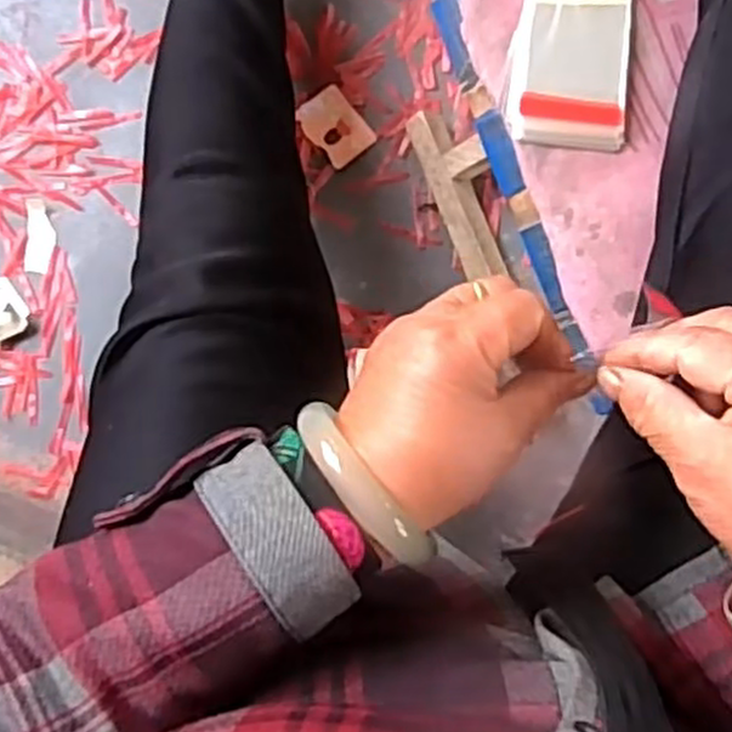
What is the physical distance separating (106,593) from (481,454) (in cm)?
14.1

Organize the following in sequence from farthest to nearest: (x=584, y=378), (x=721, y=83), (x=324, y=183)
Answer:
(x=324, y=183) → (x=721, y=83) → (x=584, y=378)

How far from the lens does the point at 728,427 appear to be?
0.976ft

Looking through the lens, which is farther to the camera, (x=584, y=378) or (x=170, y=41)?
(x=170, y=41)

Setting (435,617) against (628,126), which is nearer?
(435,617)

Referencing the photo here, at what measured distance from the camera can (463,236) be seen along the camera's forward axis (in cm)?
75.2

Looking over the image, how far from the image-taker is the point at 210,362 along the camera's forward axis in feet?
1.74

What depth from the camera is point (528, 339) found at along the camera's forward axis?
1.056 feet

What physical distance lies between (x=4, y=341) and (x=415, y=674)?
0.58 meters

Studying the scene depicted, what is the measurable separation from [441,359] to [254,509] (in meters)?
0.09

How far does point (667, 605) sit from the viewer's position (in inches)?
16.43

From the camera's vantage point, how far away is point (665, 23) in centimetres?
51.5

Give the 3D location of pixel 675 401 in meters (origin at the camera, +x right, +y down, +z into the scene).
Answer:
(0.112, 0.013, 0.313)

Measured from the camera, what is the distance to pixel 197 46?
0.65 m

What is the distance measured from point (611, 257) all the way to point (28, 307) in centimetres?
53.4

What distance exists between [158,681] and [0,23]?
0.73 metres

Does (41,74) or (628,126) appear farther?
(41,74)

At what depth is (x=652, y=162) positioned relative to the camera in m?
0.51

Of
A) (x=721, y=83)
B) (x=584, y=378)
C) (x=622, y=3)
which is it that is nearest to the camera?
(x=584, y=378)

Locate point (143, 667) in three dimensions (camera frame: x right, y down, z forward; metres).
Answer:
(-0.075, 0.102, 0.304)

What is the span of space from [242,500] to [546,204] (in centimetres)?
28.0

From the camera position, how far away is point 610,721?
308mm

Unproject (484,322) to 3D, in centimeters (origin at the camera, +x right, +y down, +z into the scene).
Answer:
(4.3, -1.6, 31.3)
